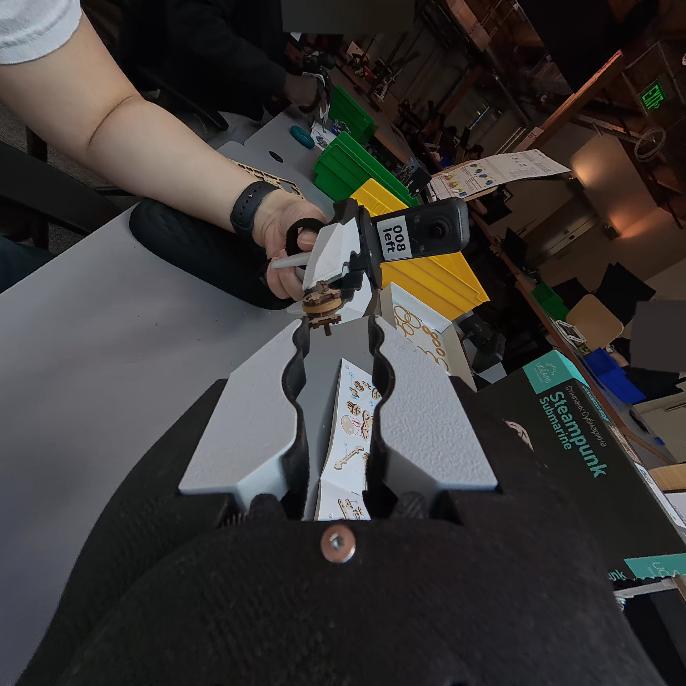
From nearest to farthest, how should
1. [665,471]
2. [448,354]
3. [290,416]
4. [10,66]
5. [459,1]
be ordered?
[290,416]
[10,66]
[665,471]
[448,354]
[459,1]

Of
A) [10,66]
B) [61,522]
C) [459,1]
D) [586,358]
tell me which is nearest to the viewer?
[61,522]

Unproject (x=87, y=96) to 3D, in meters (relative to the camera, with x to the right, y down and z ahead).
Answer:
(-0.222, -0.215, 0.251)

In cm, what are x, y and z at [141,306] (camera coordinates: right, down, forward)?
(-17.3, -3.1, 24.7)

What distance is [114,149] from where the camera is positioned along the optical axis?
270mm

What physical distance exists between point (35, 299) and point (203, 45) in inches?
34.15

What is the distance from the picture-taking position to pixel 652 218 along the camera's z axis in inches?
195.13

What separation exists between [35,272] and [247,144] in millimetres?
515

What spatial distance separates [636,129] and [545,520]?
7288 millimetres

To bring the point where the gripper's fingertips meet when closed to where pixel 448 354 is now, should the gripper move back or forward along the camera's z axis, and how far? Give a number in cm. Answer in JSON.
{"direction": "forward", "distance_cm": 40.1}

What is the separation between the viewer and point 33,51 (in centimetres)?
21.6

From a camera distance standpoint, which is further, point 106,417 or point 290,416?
point 106,417

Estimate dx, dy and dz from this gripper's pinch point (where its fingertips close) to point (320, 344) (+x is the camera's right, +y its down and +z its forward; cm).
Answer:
(-2.6, 1.5, 20.3)

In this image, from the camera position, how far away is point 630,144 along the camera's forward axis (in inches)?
187.32

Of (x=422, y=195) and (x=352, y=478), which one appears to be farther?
(x=422, y=195)

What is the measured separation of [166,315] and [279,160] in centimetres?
53.6

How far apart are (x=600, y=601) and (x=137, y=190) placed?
0.402 m

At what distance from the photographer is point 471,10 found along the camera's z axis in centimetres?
473.0

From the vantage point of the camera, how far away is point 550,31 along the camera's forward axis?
3.505 m

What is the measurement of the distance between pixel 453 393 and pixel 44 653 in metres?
0.094

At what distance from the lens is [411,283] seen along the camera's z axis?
1.781ft

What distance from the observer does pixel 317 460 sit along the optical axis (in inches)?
10.34

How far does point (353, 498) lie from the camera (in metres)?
0.257

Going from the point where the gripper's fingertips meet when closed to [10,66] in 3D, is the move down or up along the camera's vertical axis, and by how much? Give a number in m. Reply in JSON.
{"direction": "up", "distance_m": 0.194}

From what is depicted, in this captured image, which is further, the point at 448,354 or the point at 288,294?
the point at 448,354

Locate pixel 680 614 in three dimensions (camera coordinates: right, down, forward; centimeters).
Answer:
(97.3, 78.1, 83.0)

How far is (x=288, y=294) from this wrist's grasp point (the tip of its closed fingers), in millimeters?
134
